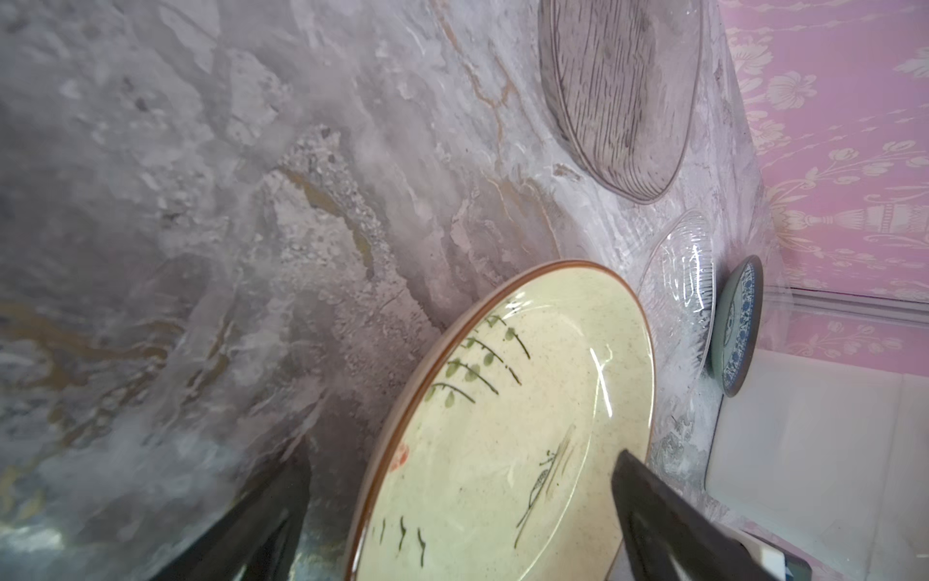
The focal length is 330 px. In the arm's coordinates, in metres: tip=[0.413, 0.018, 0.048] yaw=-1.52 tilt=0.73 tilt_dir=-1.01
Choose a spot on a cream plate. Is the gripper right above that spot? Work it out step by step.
Cream plate: pixel (520, 408)
Where the gripper would land: (412, 432)
Gap right in the picture ≈ 0.061 m
Gap up in the picture ≈ -0.012 m (measured in the arm's xy plane; from this camera angle, the point appears above the landing spot)
Picture right, in the arm's axes = (cos(yaw), sin(yaw)) = (cos(-1.52), sin(-1.52)) = (0.051, -0.999)
Picture up, in the arm's axes = (-sin(yaw), cos(yaw)) = (0.999, 0.051)
Move = gap right * picture right + gap up * picture up = 0.061 * (0.051, -0.999) + (-0.012) * (0.999, 0.051) = (-0.009, -0.062) m
Goal = tip + move = (0.413, 0.018) + (-0.009, -0.062) = (0.404, -0.044) m
Distance to move = sqrt((-0.009)^2 + (-0.062)^2) = 0.063 m
Lined up (within 0.02 m)? 0.063 >= 0.02, so no
